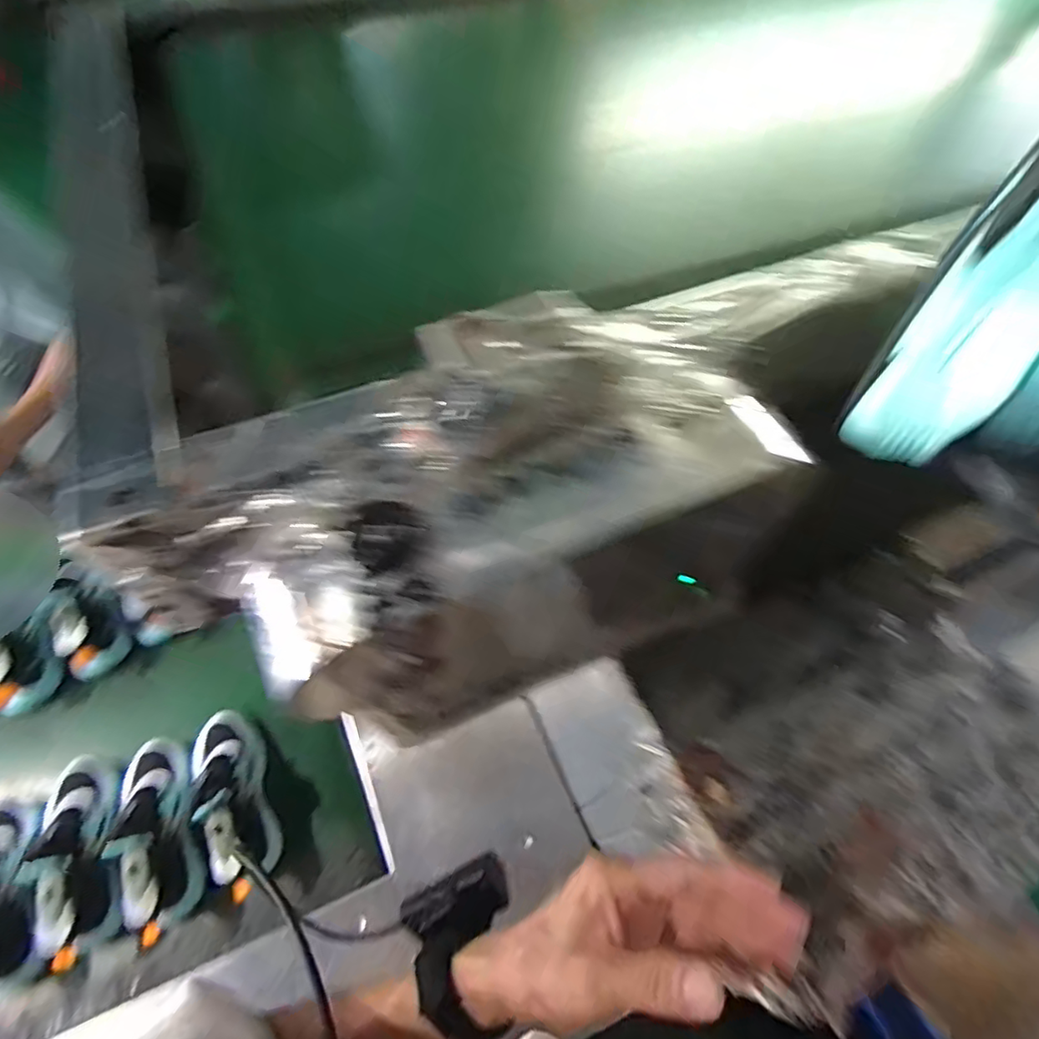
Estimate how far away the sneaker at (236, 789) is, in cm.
71.9
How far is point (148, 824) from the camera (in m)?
0.661
